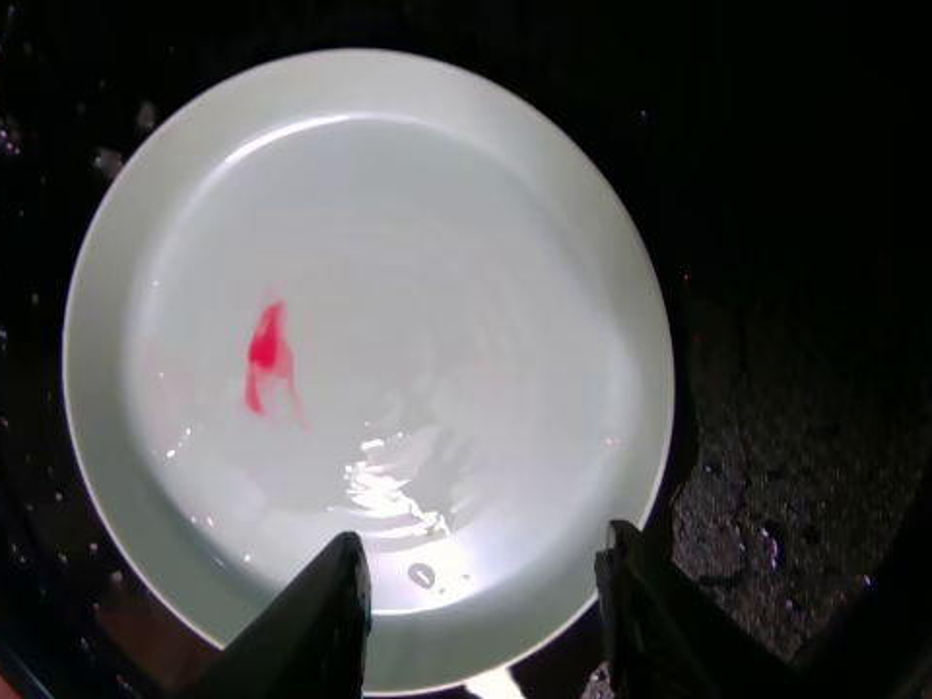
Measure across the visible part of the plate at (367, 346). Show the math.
Physical span ≈ 18.6 cm
Opposite edges: (74, 276), (664, 457)
Apparent span = √((664 - 74)² + (457 - 276)²) = 617 px
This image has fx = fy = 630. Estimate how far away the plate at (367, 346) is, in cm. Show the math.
Depth = focal length · physical span / apparent span = 630 · 18.6 / 617 = 19.0 cm
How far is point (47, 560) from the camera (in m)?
0.226
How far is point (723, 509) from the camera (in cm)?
17.7
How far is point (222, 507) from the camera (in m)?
0.204
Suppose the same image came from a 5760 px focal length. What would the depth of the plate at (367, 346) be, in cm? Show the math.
Depth = focal length · physical span / apparent span = 5760 · 18.6 / 617 = 173.6 cm
